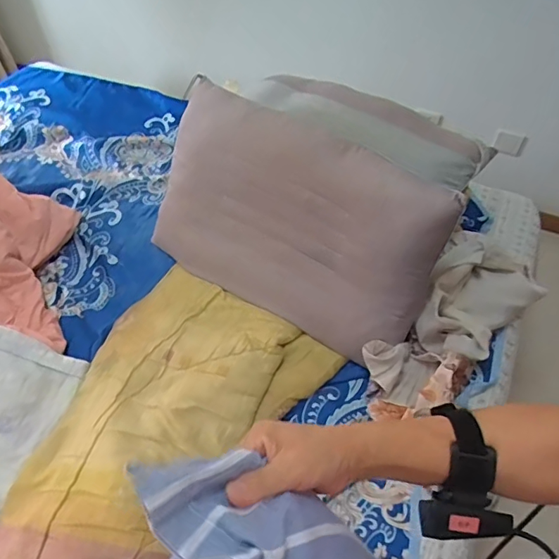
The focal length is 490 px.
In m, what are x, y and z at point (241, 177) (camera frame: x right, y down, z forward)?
(-0.086, -0.229, 1.088)

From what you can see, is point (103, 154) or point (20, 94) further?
point (20, 94)

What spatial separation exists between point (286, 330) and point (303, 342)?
46 mm

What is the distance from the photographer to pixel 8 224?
1120 millimetres

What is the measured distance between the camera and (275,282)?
3.557ft

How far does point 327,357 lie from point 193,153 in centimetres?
55.6

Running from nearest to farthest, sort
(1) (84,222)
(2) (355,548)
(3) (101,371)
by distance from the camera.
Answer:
(2) (355,548) → (3) (101,371) → (1) (84,222)

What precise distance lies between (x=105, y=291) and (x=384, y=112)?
77.9 centimetres

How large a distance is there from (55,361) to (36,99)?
1.069 m

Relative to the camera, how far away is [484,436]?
404 mm

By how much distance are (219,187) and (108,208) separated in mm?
413

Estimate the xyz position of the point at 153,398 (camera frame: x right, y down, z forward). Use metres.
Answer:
(-0.243, 0.229, 0.941)

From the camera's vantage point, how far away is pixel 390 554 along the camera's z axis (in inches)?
33.13

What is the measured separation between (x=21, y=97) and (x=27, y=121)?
145 millimetres

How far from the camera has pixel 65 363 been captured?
1.015 meters

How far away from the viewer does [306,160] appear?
0.978m

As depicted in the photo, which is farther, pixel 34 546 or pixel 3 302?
pixel 3 302

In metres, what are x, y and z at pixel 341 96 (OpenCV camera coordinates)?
(0.151, -0.446, 1.183)

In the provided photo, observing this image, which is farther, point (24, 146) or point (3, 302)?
point (24, 146)

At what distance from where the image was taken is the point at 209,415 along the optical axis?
92.1 cm

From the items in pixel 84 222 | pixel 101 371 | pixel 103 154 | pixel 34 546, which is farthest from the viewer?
pixel 103 154

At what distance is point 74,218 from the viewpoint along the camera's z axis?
125.4 cm

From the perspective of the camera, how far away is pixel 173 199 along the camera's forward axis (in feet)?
3.830
